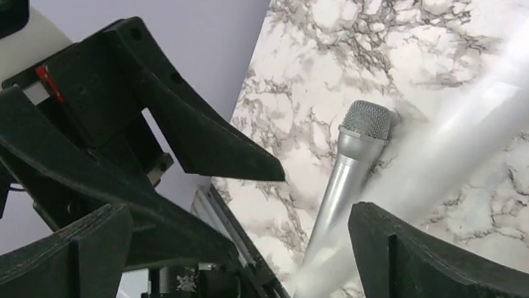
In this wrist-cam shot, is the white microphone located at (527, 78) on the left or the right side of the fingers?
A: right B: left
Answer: A
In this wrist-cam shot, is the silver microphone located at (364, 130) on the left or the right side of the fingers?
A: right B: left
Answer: A
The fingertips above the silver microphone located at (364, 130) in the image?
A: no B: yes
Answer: A
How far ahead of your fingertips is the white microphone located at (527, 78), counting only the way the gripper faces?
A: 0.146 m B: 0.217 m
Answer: A
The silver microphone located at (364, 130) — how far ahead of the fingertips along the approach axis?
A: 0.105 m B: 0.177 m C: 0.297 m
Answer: B
